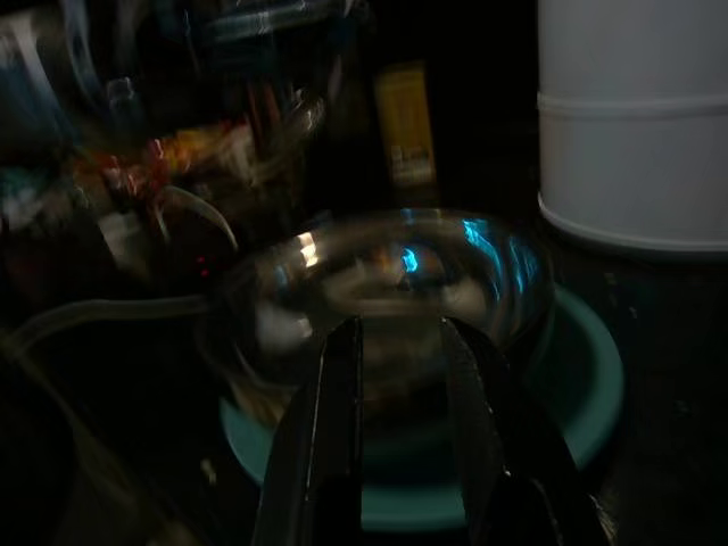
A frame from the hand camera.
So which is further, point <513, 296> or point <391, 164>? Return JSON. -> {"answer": "point <391, 164>"}
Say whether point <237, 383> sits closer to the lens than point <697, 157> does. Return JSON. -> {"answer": true}
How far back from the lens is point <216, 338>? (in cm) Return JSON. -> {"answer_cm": 21.6}
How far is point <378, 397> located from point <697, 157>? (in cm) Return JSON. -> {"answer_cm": 27.1}
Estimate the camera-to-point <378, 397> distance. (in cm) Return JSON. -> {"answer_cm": 15.2}
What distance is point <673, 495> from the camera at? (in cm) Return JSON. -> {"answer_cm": 17.3}
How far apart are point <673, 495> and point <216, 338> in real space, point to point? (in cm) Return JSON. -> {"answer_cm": 19.8}
